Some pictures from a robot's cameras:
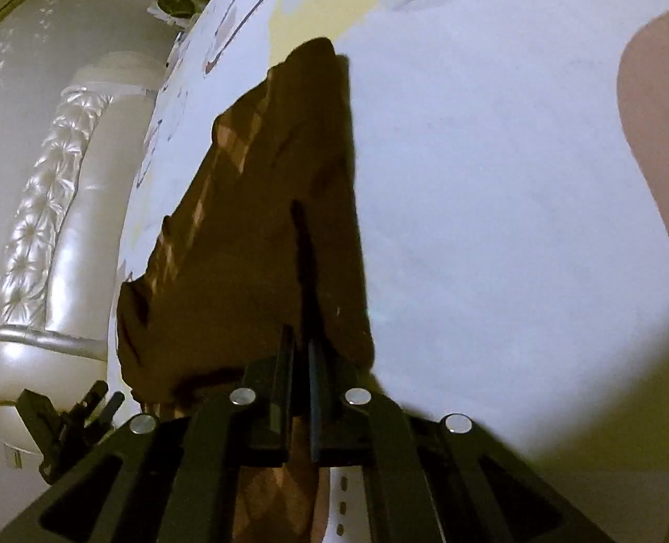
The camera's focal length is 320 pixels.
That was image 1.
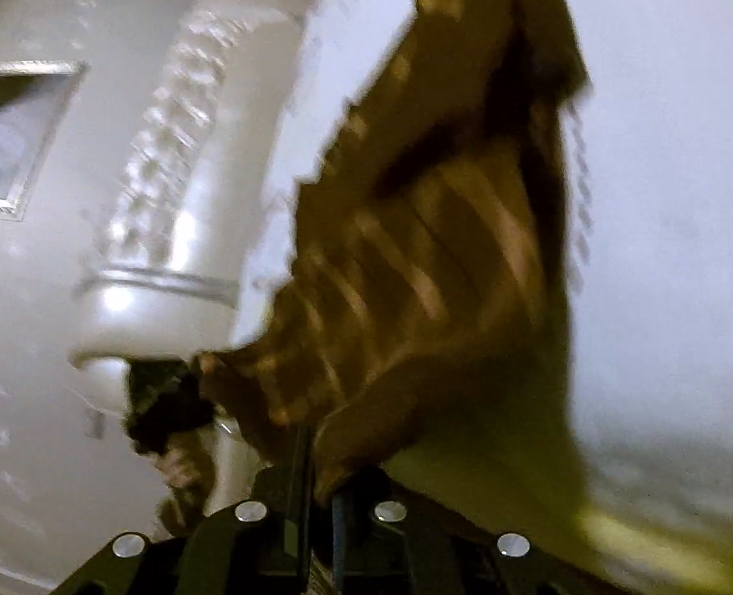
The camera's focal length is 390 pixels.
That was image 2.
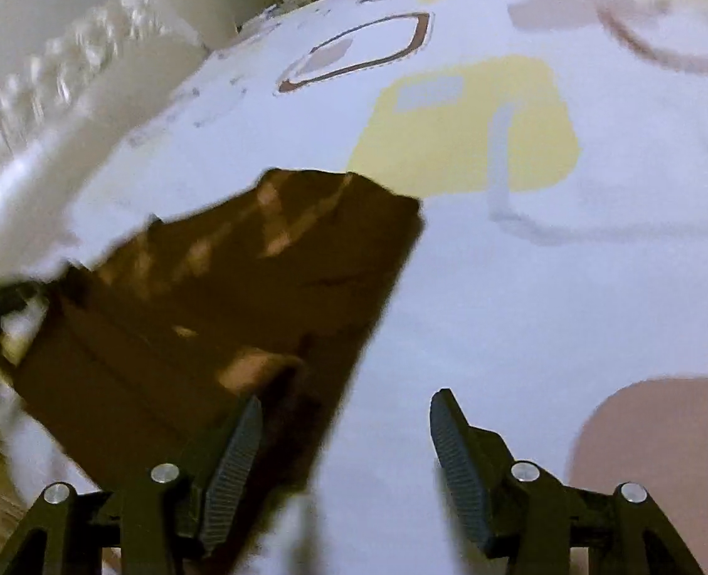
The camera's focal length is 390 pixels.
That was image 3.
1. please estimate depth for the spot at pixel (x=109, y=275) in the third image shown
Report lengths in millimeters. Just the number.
382
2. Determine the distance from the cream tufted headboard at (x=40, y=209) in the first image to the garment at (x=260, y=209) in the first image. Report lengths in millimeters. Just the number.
1332
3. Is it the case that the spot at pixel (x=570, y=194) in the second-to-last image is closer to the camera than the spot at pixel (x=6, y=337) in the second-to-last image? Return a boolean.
true
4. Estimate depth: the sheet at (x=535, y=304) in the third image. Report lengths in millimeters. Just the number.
155
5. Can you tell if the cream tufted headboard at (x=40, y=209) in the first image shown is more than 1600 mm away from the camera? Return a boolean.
false
